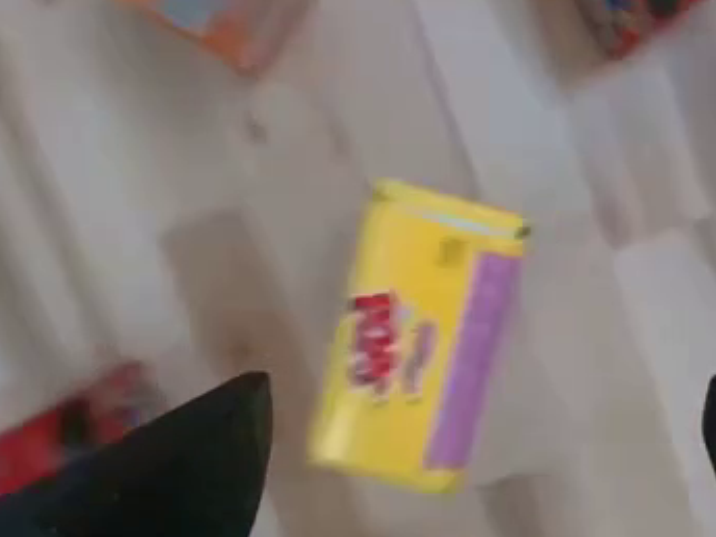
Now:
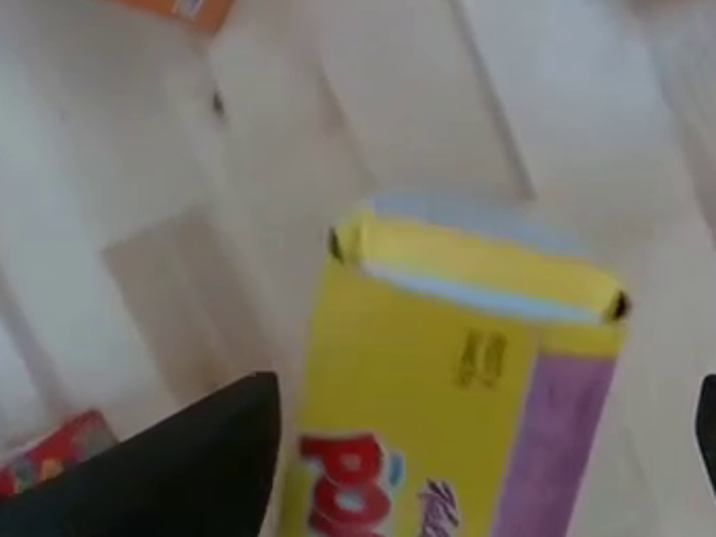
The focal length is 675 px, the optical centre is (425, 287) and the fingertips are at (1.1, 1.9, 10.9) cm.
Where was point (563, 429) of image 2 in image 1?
[493, 293]
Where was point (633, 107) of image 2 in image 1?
[553, 149]
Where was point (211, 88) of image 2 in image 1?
[251, 118]
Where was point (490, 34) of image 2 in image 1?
[456, 93]
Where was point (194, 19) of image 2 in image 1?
[249, 70]
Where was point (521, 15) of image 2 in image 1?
[478, 81]
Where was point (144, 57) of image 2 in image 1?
[204, 94]
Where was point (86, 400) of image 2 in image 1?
[137, 352]
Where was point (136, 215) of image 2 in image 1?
[186, 207]
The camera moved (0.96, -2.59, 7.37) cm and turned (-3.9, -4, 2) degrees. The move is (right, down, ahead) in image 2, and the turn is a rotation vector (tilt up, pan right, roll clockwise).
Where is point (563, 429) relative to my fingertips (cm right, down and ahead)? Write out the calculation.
Match in image 1: (493, 293)
Lens distortion: small
Without the rotation = (493, 293) rotated by (3.9, 4, -2) degrees = (541, 244)
Disparity in y = 244 - 429 = -185 px
Pixels from centre = 244 - 287 = -43 px
Depth = (focal length · move down - pixels from centre · move ahead) / disparity = (675 · (-2.59) - (-43) · 7.37) / (-185) = (-1748.25 - (-316.91)) / (-185) = -1431.34 / (-185) = 7.7 cm
Right of the camera = (x - centre x) · depth / focal length = (563 - 425) · 7.7 / 675 = 1.6 cm
Down from the camera = (y - centre y) · depth / focal length = (429 - 287) · 7.7 / 675 = 1.6 cm
Offset = (right, down, depth) - fingertips = (1.6, 1.6, 7.7) - (1.1, 1.9, 10.9) = (0.5, -0.3, -3.2) cm
Between the fingers? maybe
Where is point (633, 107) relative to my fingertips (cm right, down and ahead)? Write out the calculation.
Match in image 1: (553, 149)
Lens distortion: small
Without the rotation = (553, 149) rotated by (3.9, 4, -2) degrees = (599, 92)
Disparity in x = 599 - 633 = -34 px
Pixels from centre = 599 - 425 = 174 px
Depth = (focal length · move right - pixels from centre · move ahead) / disparity = (675 · 0.96 - 174 · 7.37) / (-34) = (648 - 1282.38) / (-34) = -634.38 / (-34) = 18.7 cm
Right of the camera = (x - centre x) · depth / focal length = (633 - 425) · 18.7 / 675 = 5.8 cm
Down from the camera = (y - centre y) · depth / focal length = (107 - 287) · 18.7 / 675 = -5.0 cm
Offset = (right, down, depth) - fingertips = (5.8, -5.0, 18.7) - (1.1, 1.9, 10.9) = (4.7, -6.9, 7.8) cm
Between the fingers? no
